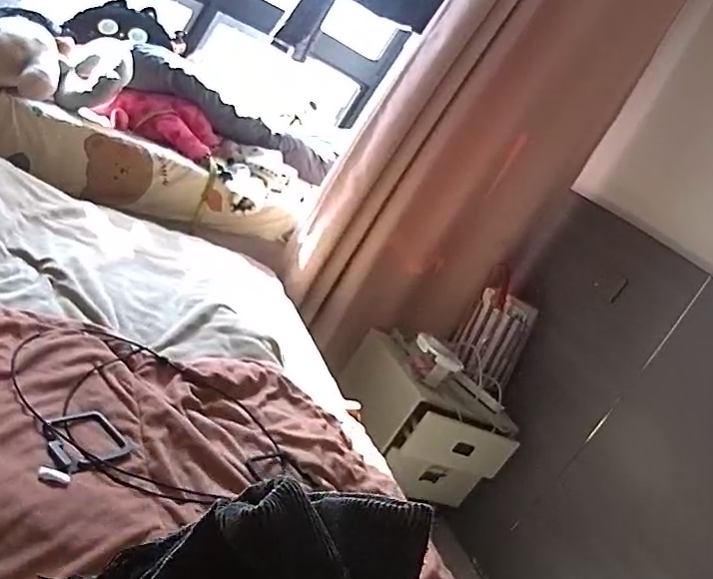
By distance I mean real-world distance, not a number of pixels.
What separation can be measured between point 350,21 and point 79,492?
227.0cm

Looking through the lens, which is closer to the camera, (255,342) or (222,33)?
(255,342)

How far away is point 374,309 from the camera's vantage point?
1797 mm

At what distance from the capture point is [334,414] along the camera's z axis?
1090 mm

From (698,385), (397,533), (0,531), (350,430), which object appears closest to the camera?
(397,533)

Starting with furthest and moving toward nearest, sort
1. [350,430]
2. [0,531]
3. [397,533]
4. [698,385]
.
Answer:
[698,385]
[350,430]
[0,531]
[397,533]

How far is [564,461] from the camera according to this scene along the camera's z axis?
1.590 metres

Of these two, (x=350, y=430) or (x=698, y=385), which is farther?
(x=698, y=385)

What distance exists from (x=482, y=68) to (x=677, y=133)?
67.6 centimetres

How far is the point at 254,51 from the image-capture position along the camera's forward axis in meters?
2.309

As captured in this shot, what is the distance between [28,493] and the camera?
0.546 m

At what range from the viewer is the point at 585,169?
77.54 inches

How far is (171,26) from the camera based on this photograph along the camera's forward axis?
213.5 centimetres

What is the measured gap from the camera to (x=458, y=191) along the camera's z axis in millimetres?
1721

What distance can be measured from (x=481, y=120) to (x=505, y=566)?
127.6 centimetres

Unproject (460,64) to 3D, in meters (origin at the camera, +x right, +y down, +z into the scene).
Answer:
(0.276, -0.617, 1.556)

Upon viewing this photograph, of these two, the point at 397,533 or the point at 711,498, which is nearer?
the point at 397,533

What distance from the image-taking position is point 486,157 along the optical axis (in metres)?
1.713

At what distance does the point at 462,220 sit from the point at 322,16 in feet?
2.709

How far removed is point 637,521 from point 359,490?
0.877 m

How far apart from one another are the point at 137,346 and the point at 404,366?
2.972ft

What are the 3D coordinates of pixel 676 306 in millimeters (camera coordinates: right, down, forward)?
(866, 5, 1508)

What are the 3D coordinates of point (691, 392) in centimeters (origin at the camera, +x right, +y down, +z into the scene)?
(85.6, 21.7, 137.9)
